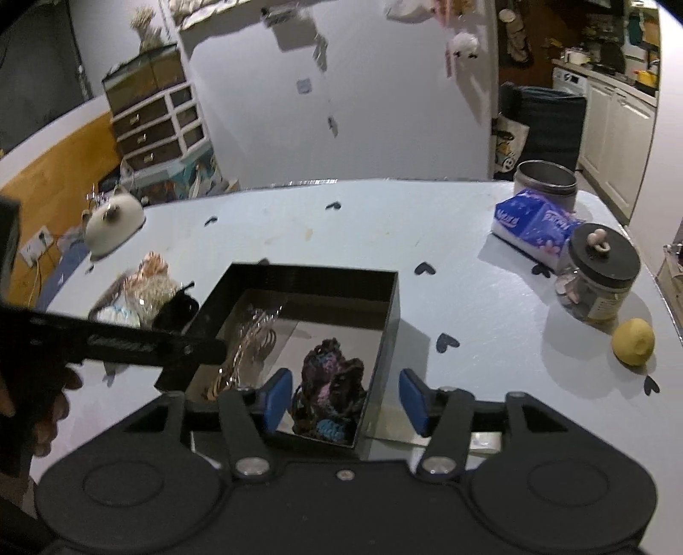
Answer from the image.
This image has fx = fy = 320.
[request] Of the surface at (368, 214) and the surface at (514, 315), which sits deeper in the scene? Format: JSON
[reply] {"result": "surface at (368, 214)"}
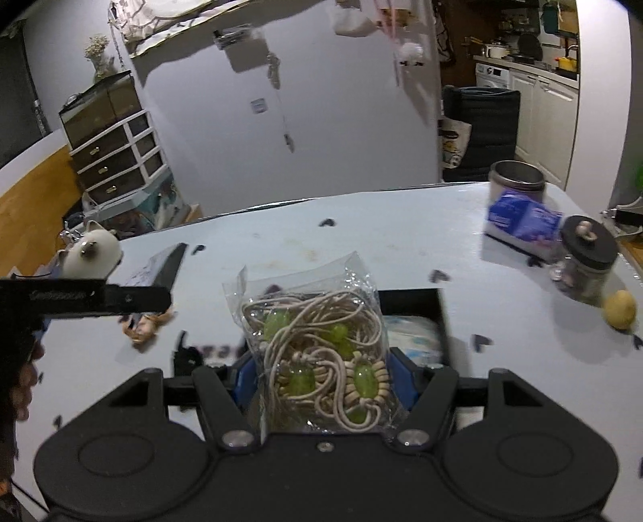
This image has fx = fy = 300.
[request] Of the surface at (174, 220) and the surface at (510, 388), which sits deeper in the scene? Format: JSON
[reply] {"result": "surface at (174, 220)"}
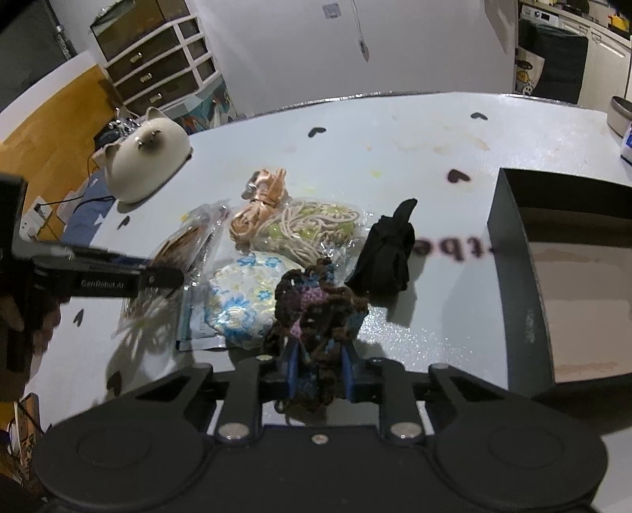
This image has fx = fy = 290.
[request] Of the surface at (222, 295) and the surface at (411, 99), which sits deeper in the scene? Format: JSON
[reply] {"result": "surface at (411, 99)"}
